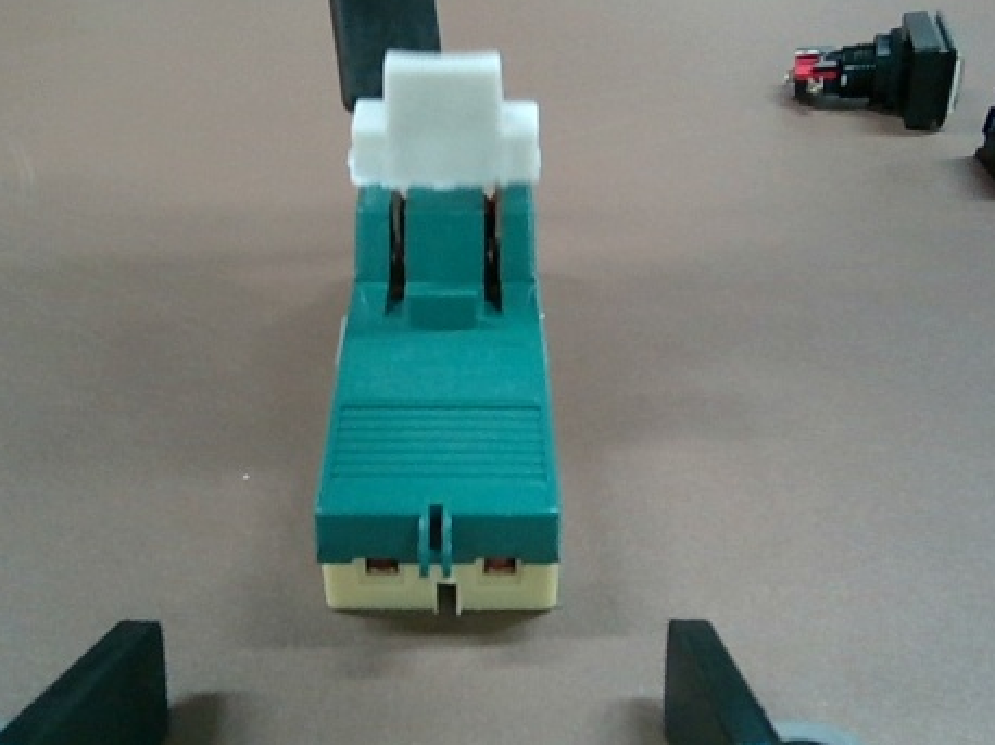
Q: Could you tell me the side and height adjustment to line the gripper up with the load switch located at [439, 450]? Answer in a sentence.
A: In the wrist camera view, aligning the jaws with the load switch located at [439, 450] takes a move of 0.5cm right and 4.4cm up.
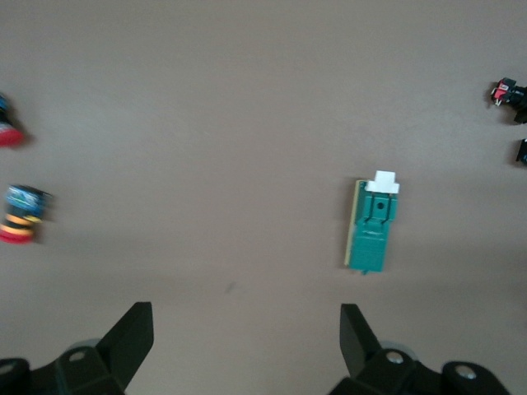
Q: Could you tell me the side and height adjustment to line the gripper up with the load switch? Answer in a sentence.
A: In the wrist camera view, aligning the jaws with the load switch takes a move of 14.7cm right and 0.7cm up.
